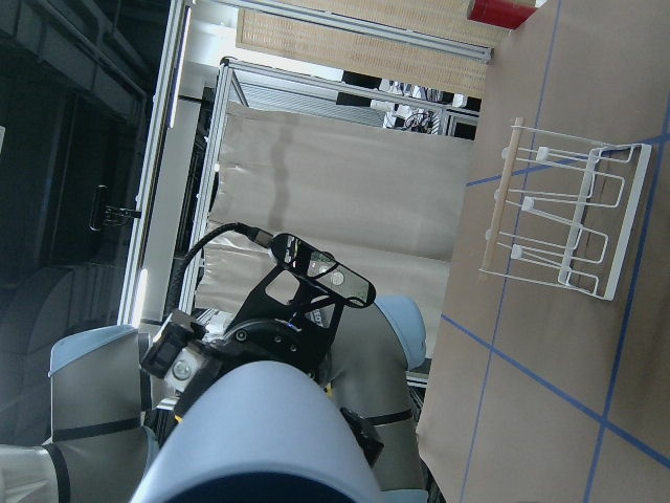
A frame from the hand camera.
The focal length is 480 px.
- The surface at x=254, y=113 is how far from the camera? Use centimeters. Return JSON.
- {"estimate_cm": 194.1}
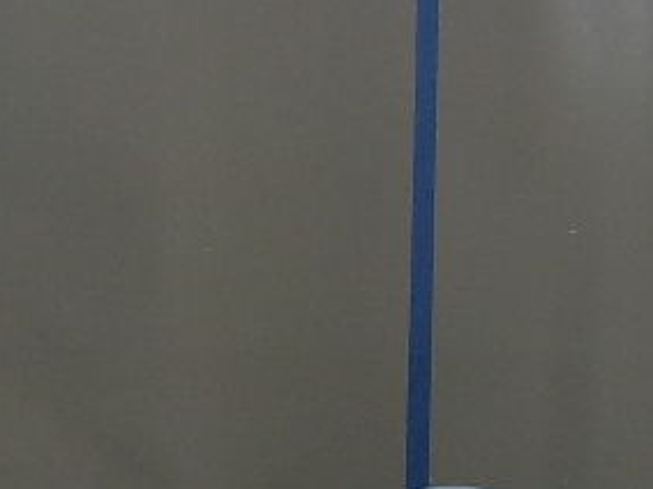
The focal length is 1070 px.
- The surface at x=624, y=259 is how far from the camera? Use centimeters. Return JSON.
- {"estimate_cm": 47.1}
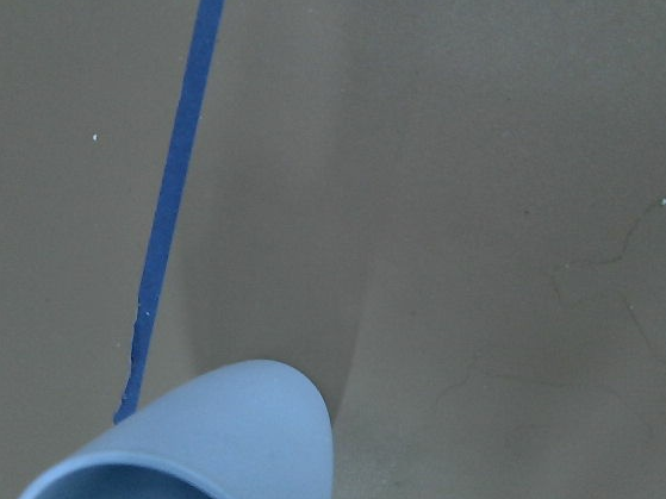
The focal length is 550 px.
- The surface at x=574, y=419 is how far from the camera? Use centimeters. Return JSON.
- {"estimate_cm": 21.4}
